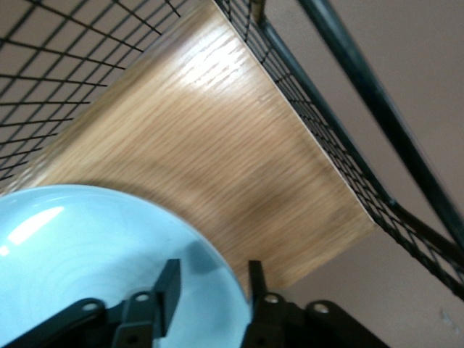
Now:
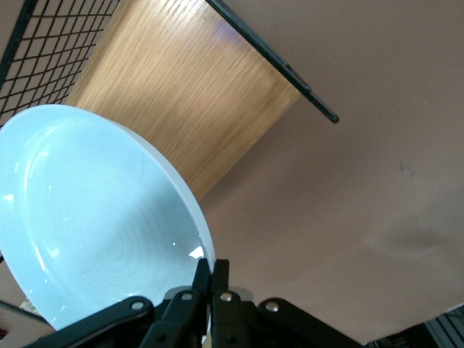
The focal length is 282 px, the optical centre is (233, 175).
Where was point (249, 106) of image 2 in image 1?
[296, 232]
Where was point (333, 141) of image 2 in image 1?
[361, 266]
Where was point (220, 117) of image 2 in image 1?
[248, 240]
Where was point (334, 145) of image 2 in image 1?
[362, 272]
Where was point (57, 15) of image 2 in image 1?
[19, 43]
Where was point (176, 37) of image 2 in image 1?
[212, 117]
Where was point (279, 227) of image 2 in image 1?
out of view
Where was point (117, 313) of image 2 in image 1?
on the gripper
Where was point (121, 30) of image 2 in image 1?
[133, 91]
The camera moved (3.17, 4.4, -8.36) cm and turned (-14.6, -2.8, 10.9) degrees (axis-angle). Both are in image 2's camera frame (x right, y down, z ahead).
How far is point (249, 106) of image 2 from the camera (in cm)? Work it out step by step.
Match in image 1: (296, 232)
Lens distortion: small
Corrected for the turn = (296, 232) rotated by (14.6, 2.8, -10.9) degrees = (313, 146)
Disparity in x = 313 - 249 = 64 px
Pixels from centre = 313 - 233 = 80 px
Depth = (focal length × move right - pixels from centre × move ahead) / disparity = (282 × 3.17 - 80 × (-8.36)) / 64 = (893.94 - (-668.8)) / 64 = 1562.74 / 64 = 24.4 cm
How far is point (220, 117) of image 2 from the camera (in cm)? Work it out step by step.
Match in image 1: (248, 240)
Lens distortion: small
Corrected for the turn = (248, 240) rotated by (14.6, 2.8, -10.9) degrees = (266, 162)
Disparity in x = 266 - 220 = 46 px
Pixels from centre = 266 - 233 = 33 px
Depth = (focal length × move right - pixels from centre × move ahead) / disparity = (282 × 3.17 - 33 × (-8.36)) / 46 = (893.94 - (-275.88)) / 46 = 1169.82 / 46 = 25.4 cm
